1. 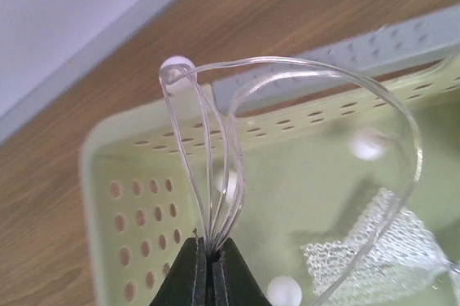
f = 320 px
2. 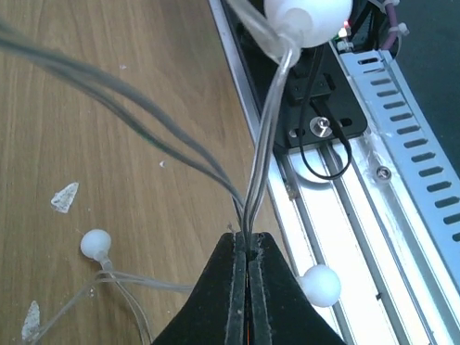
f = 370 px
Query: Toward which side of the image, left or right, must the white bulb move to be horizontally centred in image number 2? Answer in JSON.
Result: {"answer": "left"}
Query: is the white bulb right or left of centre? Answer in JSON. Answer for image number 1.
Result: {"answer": "right"}
